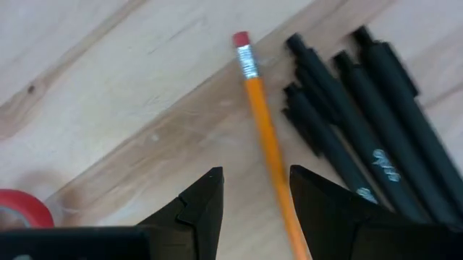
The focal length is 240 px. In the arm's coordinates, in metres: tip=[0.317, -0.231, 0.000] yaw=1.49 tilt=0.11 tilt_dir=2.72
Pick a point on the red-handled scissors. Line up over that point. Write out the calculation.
Red-handled scissors: pixel (26, 209)
Going straight down, the gripper lands at: (253, 168)
Offset right in the image: about -0.104 m
Offset up in the image: about -0.013 m
Image right, in the arm's axes = (cos(yaw), sin(yaw)) = (cos(1.49), sin(1.49)) = (0.081, 0.997)
Image up, in the arm's axes = (-sin(yaw), cos(yaw)) = (-0.997, 0.081)
Move = offset right * image right + offset up * image up = -0.104 * (0.081, 0.997) + (-0.013) * (-0.997, 0.081) = (0.005, -0.105) m
New position = tip + move = (0.317, -0.231) + (0.005, -0.105) = (0.322, -0.336) m
Distance to move = sqrt(0.005^2 + (-0.105)^2) = 0.105 m
Lined up before moving (within 0.02 m)? 0.105 >= 0.02, so no
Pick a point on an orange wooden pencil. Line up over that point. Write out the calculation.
Orange wooden pencil: pixel (268, 137)
Going straight down, the gripper lands at: (253, 168)
Offset right in the image: about 0.006 m
Offset up in the image: about 0.017 m
Image right, in the arm's axes = (cos(yaw), sin(yaw)) = (cos(1.49), sin(1.49)) = (0.081, 0.997)
Image up, in the arm's axes = (-sin(yaw), cos(yaw)) = (-0.997, 0.081)
Move = offset right * image right + offset up * image up = 0.006 * (0.081, 0.997) + 0.017 * (-0.997, 0.081) = (-0.016, 0.007) m
New position = tip + move = (0.317, -0.231) + (-0.016, 0.007) = (0.301, -0.224) m
Distance to move = sqrt((-0.016)^2 + 0.007^2) = 0.017 m
Lined up before moving (within 0.02 m)? 0.017 < 0.02, so yes
